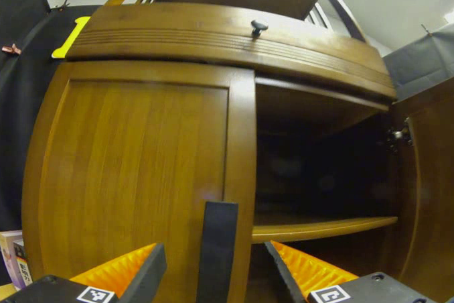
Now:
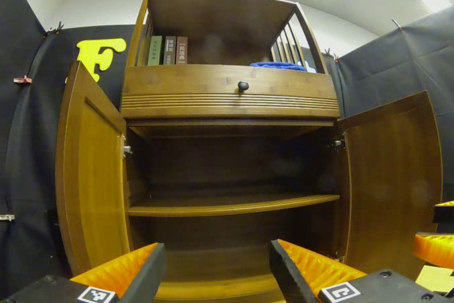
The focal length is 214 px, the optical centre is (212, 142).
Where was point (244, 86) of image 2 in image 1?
[261, 27]
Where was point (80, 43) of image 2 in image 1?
[78, 19]
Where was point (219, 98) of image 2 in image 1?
[218, 38]
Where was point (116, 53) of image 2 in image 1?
hidden
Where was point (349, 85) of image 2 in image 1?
hidden
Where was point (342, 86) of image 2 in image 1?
hidden
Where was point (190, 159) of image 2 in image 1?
hidden
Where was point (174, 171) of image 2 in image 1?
hidden
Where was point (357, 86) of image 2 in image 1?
hidden
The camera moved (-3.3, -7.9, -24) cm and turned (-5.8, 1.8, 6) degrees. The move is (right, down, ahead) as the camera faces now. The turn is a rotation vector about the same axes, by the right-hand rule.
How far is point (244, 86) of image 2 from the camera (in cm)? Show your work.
Same point in image 1: (261, 27)
Lens distortion: too large to triangulate
Depth by eye: about 49.3 cm
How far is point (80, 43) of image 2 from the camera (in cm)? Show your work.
Same point in image 1: (78, 19)
Lens distortion: too large to triangulate
Depth by eye: about 92.2 cm
